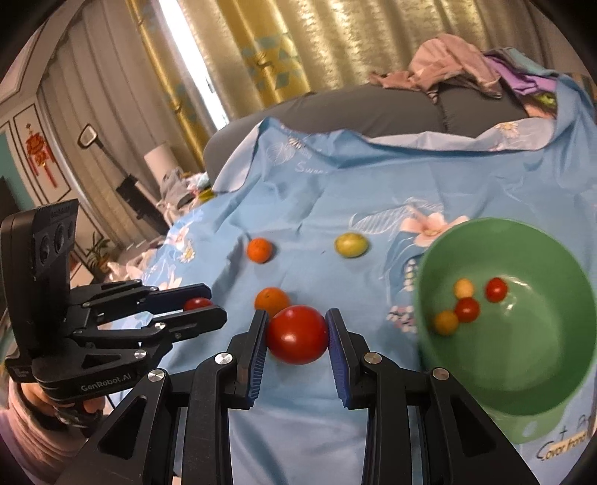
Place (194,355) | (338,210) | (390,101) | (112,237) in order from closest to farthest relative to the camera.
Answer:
(194,355) → (338,210) → (390,101) → (112,237)

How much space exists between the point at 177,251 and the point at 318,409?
0.479m

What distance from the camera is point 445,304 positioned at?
20.9 cm

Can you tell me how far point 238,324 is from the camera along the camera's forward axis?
1.002ft

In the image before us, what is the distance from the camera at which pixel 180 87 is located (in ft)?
2.772

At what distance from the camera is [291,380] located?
221 millimetres

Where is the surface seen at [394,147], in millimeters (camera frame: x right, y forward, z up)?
(241, 487, 268)

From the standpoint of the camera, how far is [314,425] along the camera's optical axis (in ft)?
0.514

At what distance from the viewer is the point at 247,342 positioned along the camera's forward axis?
0.089 meters

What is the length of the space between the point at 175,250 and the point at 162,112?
3.537ft

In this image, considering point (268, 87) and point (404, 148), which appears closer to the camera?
point (404, 148)

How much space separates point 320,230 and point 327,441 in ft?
0.971

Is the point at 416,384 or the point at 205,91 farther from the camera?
the point at 205,91

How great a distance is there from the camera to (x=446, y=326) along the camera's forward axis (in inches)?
7.22

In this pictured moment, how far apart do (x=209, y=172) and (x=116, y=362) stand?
785 millimetres

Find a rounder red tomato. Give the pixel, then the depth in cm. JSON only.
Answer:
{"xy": [297, 334], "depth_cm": 10.3}

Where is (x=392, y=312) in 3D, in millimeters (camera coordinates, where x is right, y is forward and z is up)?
(96, 214, -57)

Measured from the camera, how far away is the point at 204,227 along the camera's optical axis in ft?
1.731
